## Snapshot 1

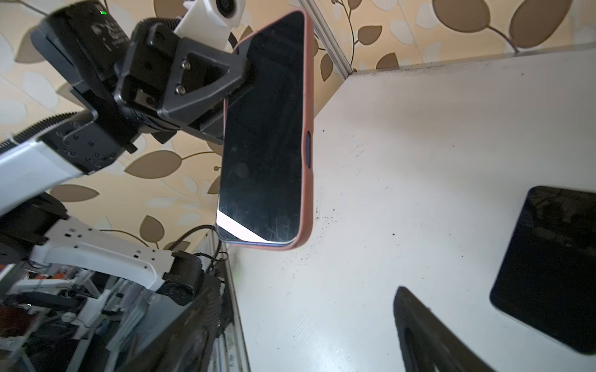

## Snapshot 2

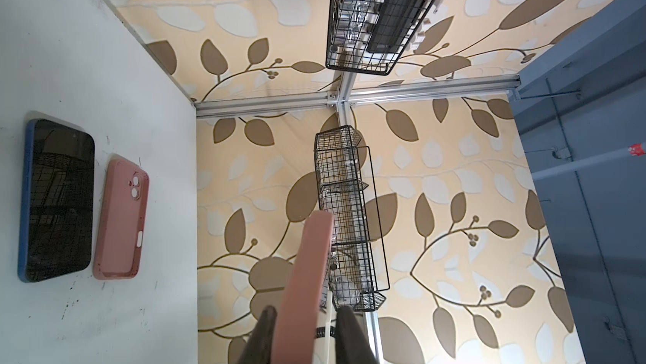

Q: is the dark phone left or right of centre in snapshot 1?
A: right
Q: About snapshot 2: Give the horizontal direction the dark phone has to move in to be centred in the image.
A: right
